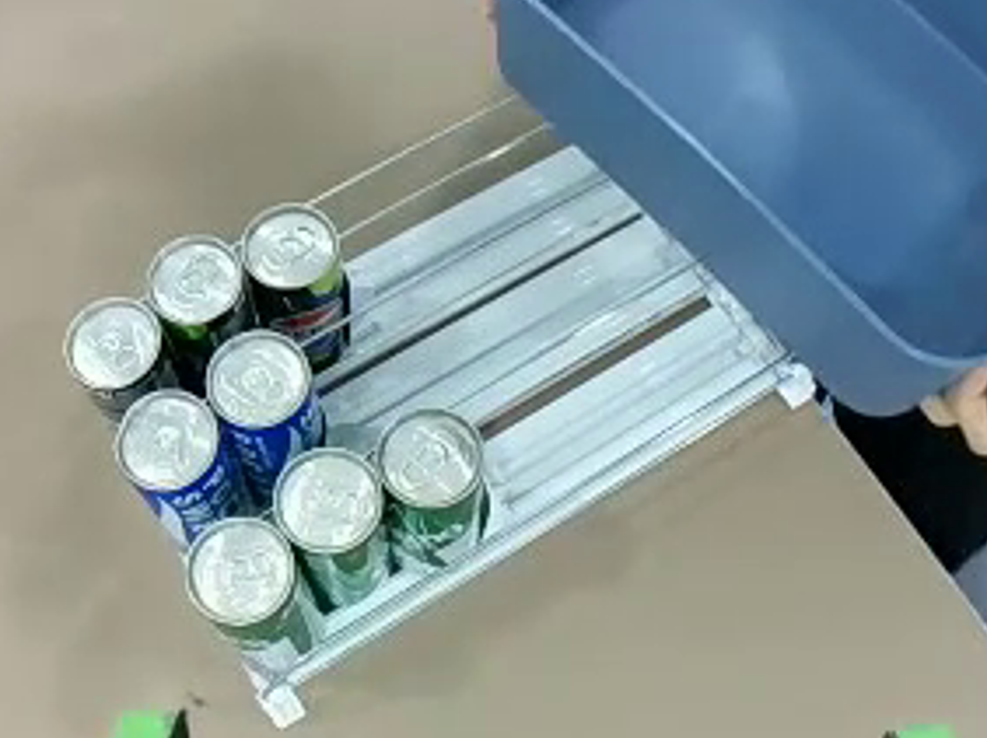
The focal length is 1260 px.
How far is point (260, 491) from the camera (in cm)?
66.4
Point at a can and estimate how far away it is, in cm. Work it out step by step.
Position in the image: (330, 487)
Edge pixels: (294, 544), (382, 502)
Apparent size = sqrt((382 - 294)**2 + (544 - 502)**2) = 98 px
Physical size ~ 4.6 cm
Distance from the camera = focal length * physical size / apparent size = 1260 * 4.6 / 98 = 59.1 cm
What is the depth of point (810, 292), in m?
0.490
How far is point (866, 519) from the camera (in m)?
0.737
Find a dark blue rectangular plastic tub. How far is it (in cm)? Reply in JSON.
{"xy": [806, 50], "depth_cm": 59.2}
